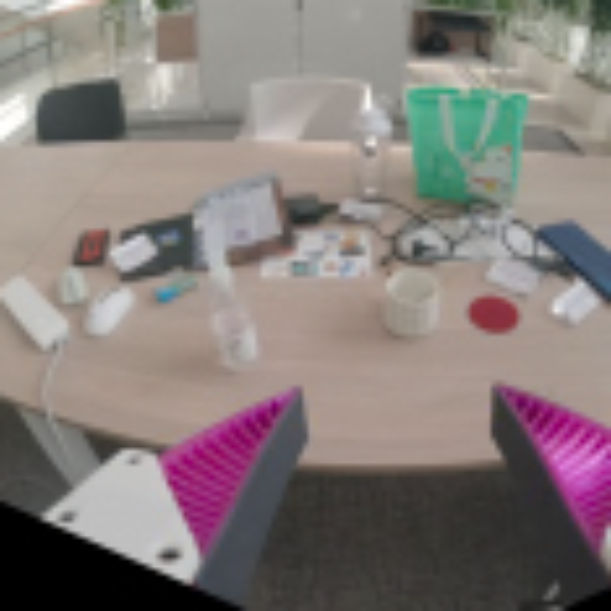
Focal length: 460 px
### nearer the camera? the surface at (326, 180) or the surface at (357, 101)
surface at (326, 180)

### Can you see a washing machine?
No.

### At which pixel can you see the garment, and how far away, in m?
No garment in view.

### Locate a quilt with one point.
Not in view.

